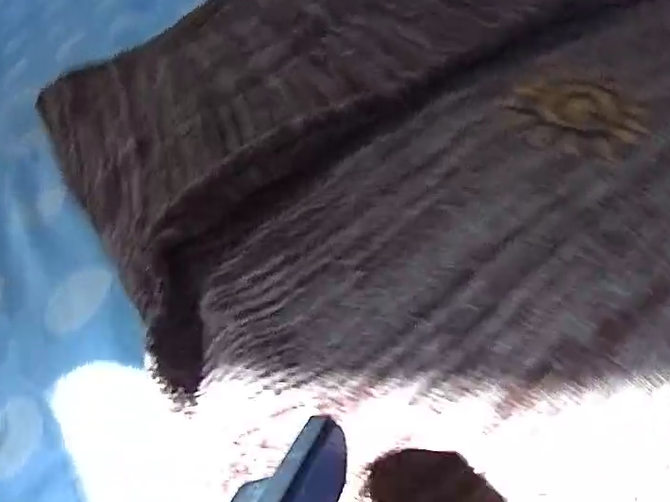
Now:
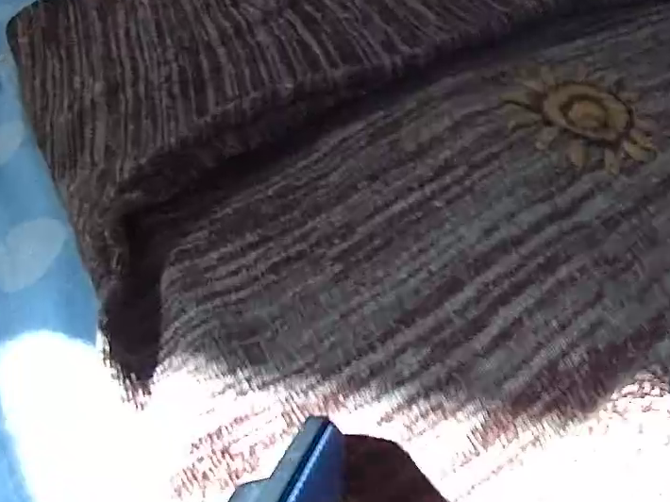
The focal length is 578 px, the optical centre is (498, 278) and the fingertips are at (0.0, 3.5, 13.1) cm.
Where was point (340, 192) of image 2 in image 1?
[357, 209]
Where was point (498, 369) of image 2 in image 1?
[513, 347]
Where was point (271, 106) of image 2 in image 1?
[286, 140]
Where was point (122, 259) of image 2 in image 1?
[163, 287]
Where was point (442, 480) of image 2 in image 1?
[471, 454]
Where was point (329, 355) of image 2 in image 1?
[356, 351]
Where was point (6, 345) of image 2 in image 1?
[63, 379]
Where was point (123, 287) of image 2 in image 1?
[166, 312]
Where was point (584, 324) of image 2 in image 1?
[592, 298]
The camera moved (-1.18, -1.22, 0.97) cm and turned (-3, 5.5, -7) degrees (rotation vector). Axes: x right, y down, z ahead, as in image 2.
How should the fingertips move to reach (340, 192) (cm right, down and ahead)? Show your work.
Same point in image 1: (357, 209)
Lens distortion: small
Corrected for the turn = (357, 209) rotated by (3, -5.5, 7) degrees = (307, 155)
Parallax in y = 155 - 192 = -37 px
Pixels from centre = 155 - 278 = -123 px
Depth = (focal length · move down - pixels from centre · move ahead) / parallax = (578 · (-1.22) - (-123) · 0.97) / (-37) = (-705.16 - (-119.31)) / (-37) = -585.85 / (-37) = 15.8 cm
Right of the camera ≈ -4.5 cm
Down from the camera ≈ -2.4 cm
From the fingertips = (right, down, depth) - fingertips = (-4.5, -2.4, 15.8) - (0.0, 3.5, 13.1) = (-4.5, -5.9, 2.7) cm
Between the fingers? no
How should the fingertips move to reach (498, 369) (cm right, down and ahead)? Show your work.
Same point in image 1: (513, 347)
Lens distortion: small
Corrected for the turn = (513, 347) rotated by (3, -5.5, 7) degrees = (451, 315)
Parallax in y = 315 - 369 = -54 px
Pixels from centre = 315 - 278 = 37 px
Depth = (focal length · move down - pixels from centre · move ahead) / parallax = (578 · (-1.22) - 37 · 0.97) / (-54) = (-705.16 - 35.89) / (-54) = -741.05 / (-54) = 13.7 cm
Right of the camera = (x - centre x) · depth / focal length = (498 - 498) · 13.7 / 578 = 0.0 cm
Down from the camera = (y - centre y) · depth / focal length = (369 - 278) · 13.7 / 578 = 2.2 cm
From the fingertips = (right, down, depth) - fingertips = (0.0, 2.2, 13.7) - (0.0, 3.5, 13.1) = (0.0, -1.3, 0.6) cm
Between the fingers? maybe
